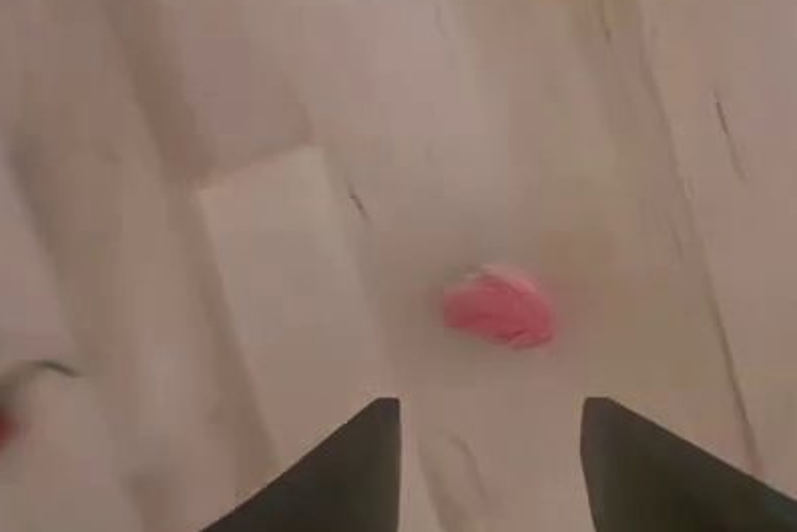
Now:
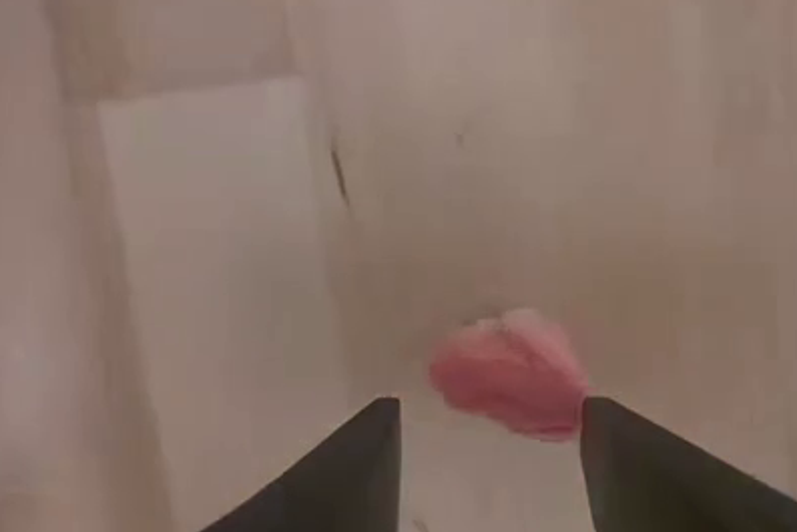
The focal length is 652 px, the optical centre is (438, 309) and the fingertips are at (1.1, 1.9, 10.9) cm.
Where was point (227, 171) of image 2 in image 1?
[283, 215]
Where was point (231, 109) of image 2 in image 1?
[279, 173]
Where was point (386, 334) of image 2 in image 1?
[402, 296]
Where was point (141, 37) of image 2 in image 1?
[215, 136]
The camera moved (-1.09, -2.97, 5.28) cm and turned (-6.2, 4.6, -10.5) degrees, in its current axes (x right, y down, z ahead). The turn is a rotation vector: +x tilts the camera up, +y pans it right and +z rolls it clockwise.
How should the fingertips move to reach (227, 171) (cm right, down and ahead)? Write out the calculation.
Match in image 1: (283, 215)
Lens distortion: small
Corrected for the turn = (283, 215) rotated by (6.2, -4.6, 10.5) degrees = (250, 106)
Disparity in y = 106 - 171 = -65 px
Pixels from centre = 106 - 309 = -203 px
Depth = (focal length * move down - pixels from centre * move ahead) / disparity = (652 * (-2.97) - (-203) * 5.28) / (-65) = (-1936.44 - (-1071.84)) / (-65) = -864.6 / (-65) = 13.3 cm
Right of the camera = (x - centre x) * depth / focal length = (227 - 438) * 13.3 / 652 = -4.3 cm
Down from the camera = (y - centre y) * depth / focal length = (171 - 309) * 13.3 / 652 = -2.8 cm
Offset = (right, down, depth) - fingertips = (-4.3, -2.8, 13.3) - (1.1, 1.9, 10.9) = (-5.4, -4.7, 2.4) cm
Between the fingers? no
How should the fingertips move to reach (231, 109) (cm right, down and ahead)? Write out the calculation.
Match in image 1: (279, 173)
Lens distortion: small
Corrected for the turn = (279, 173) rotated by (6.2, -4.6, 10.5) degrees = (252, 60)
Disparity in y = 60 - 109 = -49 px
Pixels from centre = 60 - 309 = -249 px
Depth = (focal length * move down - pixels from centre * move ahead) / disparity = (652 * (-2.97) - (-249) * 5.28) / (-49) = (-1936.44 - (-1314.72)) / (-49) = -621.72 / (-49) = 12.7 cm
Right of the camera = (x - centre x) * depth / focal length = (231 - 438) * 12.7 / 652 = -4.0 cm
Down from the camera = (y - centre y) * depth / focal length = (109 - 309) * 12.7 / 652 = -3.9 cm
Offset = (right, down, depth) - fingertips = (-4.0, -3.9, 12.7) - (1.1, 1.9, 10.9) = (-5.1, -5.8, 1.8) cm
Between the fingers? no
